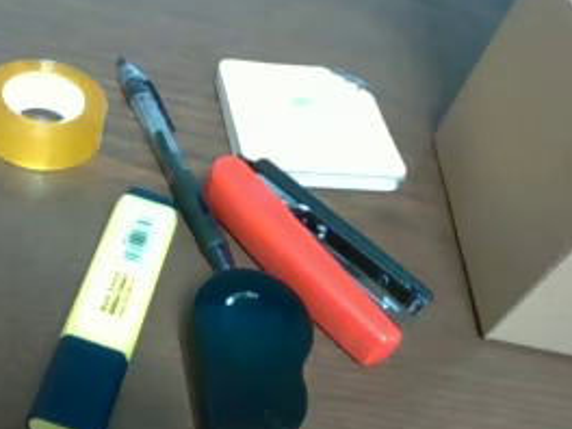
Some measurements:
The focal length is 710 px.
Is the gap between the camera and point 250,289 smaller than 60 cm? Return a boolean.
true
Is the gap between the camera and point 343,360 smaller than 40 cm? Return a boolean.
true
Is the gap between the camera and point 326,417 smaller than 45 cm? Return a boolean.
true
Is the gap between the camera and point 235,44 smaller than 90 cm? Return a boolean.
true
Is the gap between the camera and point 278,269 smaller than 14 cm? Return a boolean.
false
Is the gap between the camera and point 87,170 smaller than 60 cm? Return a boolean.
true
